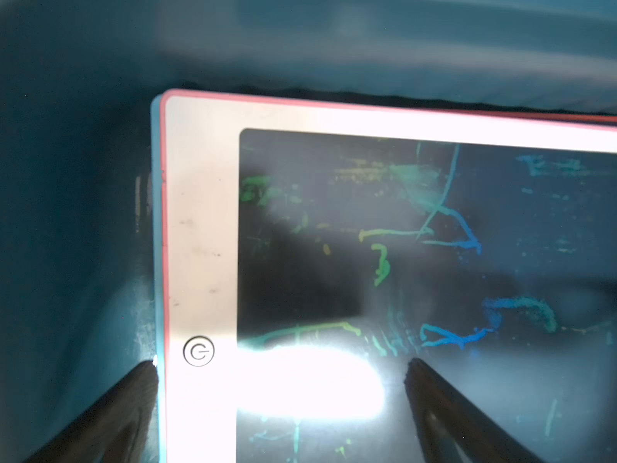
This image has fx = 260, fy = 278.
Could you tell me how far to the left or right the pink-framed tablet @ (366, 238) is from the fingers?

Right: 1.4 inches

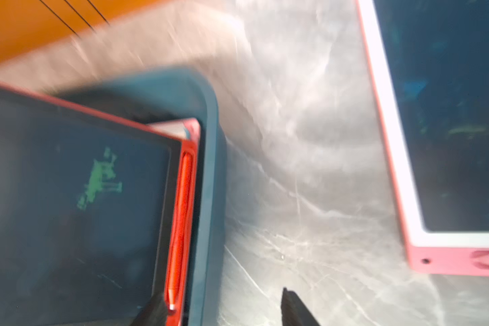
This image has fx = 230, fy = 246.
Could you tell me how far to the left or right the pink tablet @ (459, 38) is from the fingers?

Right: 7.4 inches

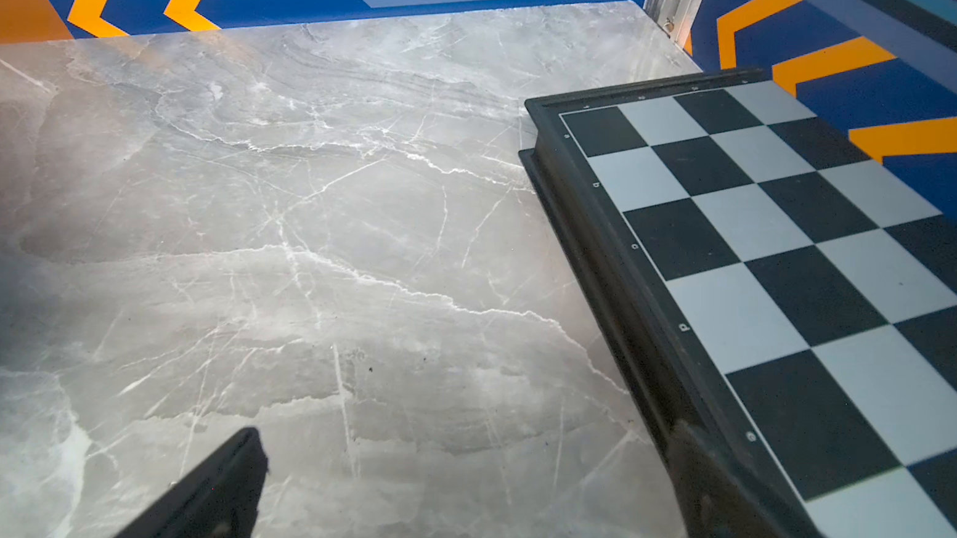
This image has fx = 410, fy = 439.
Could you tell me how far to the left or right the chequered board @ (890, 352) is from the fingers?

Right: 5.8 inches

